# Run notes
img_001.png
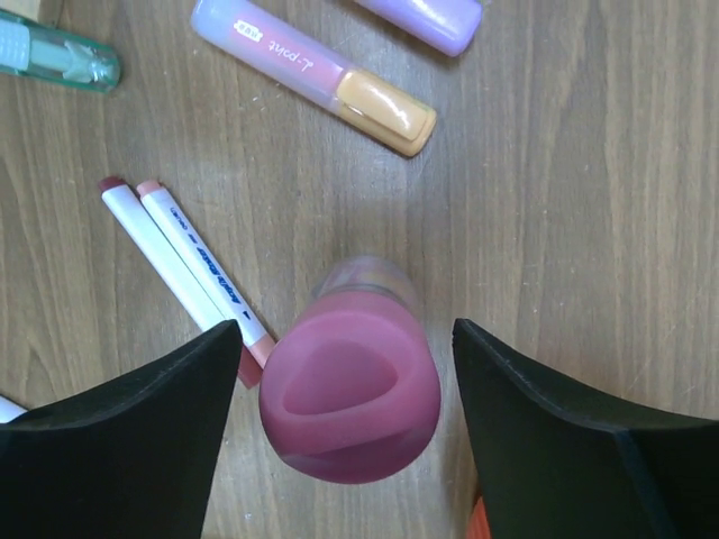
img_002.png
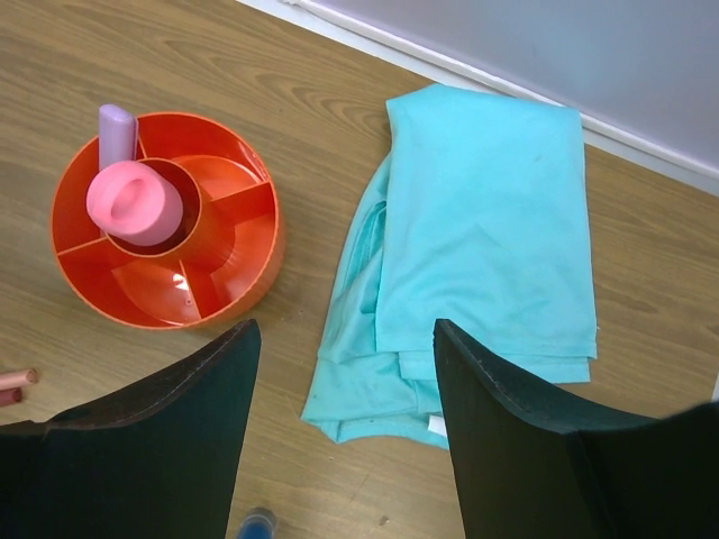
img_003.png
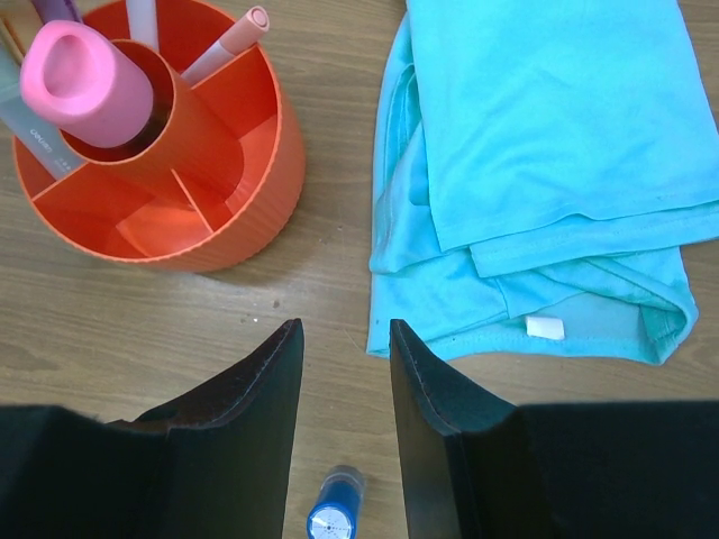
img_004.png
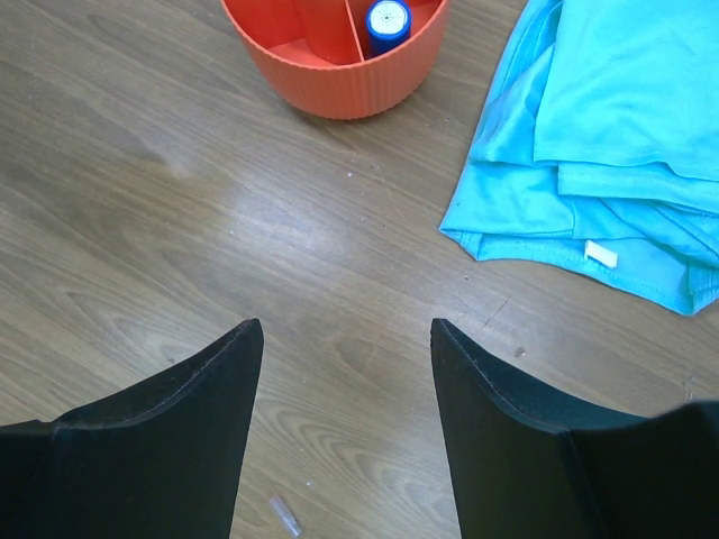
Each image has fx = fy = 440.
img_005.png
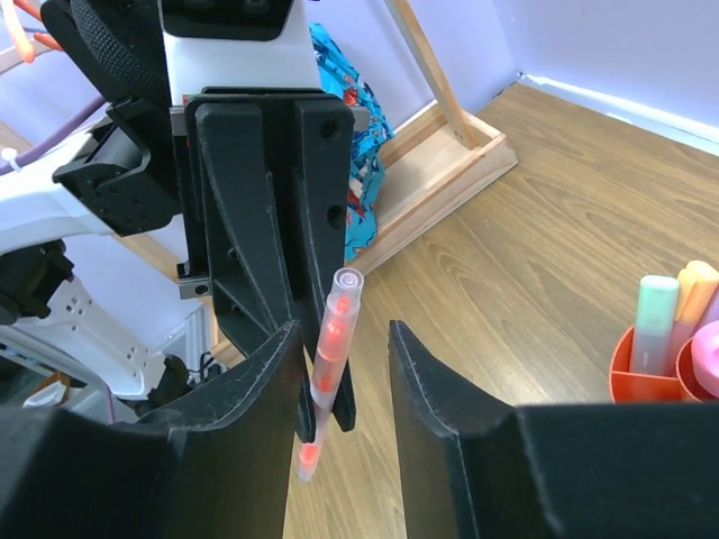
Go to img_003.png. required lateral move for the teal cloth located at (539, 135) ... right
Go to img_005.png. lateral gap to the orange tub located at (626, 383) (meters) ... 0.21 to the right
